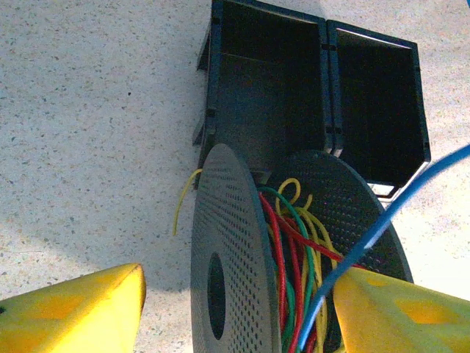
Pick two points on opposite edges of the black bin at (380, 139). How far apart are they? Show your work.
Physical size ≈ 18.7 cm
Edges: (375, 32), (384, 199)
Apparent size = sqrt((384 - 375)^2 + (199 - 32)^2) = 167 px
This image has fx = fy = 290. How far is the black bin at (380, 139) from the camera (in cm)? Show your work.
Distance = focal length * physical size / apparent size = 290 * 18.7 / 167 = 32.5 cm
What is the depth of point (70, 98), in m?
0.28
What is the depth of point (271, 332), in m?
0.10
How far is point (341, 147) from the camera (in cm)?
26.8
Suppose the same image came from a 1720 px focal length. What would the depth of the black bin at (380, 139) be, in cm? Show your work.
Distance = focal length * physical size / apparent size = 1720 * 18.7 / 167 = 192.6 cm
